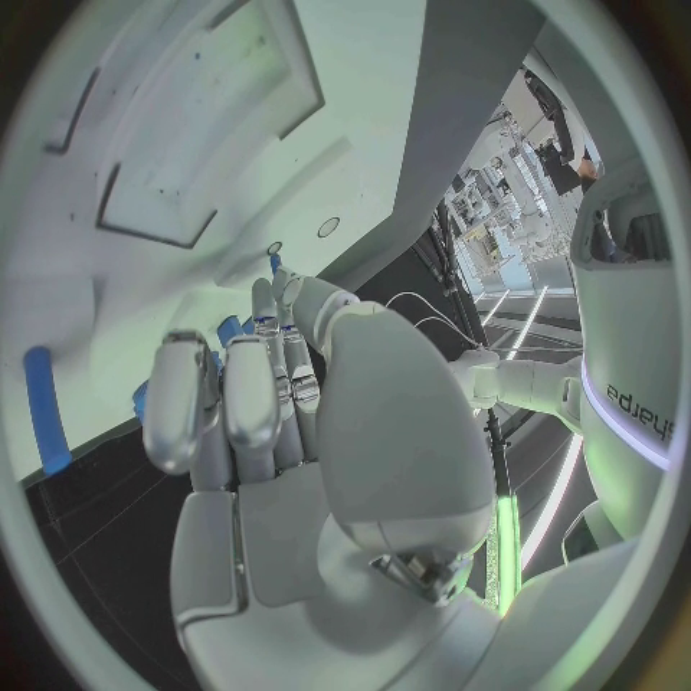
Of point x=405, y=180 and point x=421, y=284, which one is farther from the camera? Point x=421, y=284.
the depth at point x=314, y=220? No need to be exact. About 14 centimeters.
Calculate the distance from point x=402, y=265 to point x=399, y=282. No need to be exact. About 5 centimeters.
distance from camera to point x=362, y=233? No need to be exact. About 23 centimeters.
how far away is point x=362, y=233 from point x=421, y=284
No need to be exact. About 49 centimeters.
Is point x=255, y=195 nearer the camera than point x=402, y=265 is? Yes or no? Yes.
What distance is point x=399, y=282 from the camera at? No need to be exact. About 64 centimeters.
